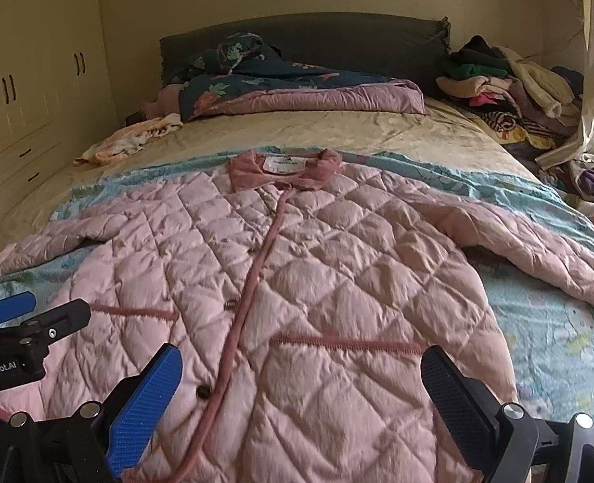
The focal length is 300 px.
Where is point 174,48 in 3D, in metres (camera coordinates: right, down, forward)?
(-0.966, -1.546, 1.824)

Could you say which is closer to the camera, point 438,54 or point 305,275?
point 305,275

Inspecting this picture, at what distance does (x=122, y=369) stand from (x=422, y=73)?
2197 millimetres

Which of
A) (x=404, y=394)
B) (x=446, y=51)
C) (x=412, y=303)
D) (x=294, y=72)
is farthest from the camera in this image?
(x=446, y=51)

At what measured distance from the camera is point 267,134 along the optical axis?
0.952 m

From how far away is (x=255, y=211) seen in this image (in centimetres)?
45.8

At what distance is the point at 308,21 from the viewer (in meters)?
1.664

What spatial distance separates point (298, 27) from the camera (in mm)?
1692

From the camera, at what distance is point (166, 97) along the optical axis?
149.1 centimetres

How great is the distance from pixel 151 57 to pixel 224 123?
1.691 m

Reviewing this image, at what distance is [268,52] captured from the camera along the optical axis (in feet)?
5.188

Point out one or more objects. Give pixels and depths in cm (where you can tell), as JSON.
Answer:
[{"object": "light blue blanket", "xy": [583, 335]}, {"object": "pink quilted jacket", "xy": [304, 287], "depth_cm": 30.5}, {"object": "folded dark floral quilt", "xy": [285, 85], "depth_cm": 128.7}, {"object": "small peach garment", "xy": [126, 143], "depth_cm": 106.1}]

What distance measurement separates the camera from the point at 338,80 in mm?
1283

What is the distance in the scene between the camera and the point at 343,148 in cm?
78.9

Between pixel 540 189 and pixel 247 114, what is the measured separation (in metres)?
1.223

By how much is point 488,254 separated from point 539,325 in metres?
0.132

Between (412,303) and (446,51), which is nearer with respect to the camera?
(412,303)

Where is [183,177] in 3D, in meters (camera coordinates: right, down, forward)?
(-0.246, -0.142, 0.601)
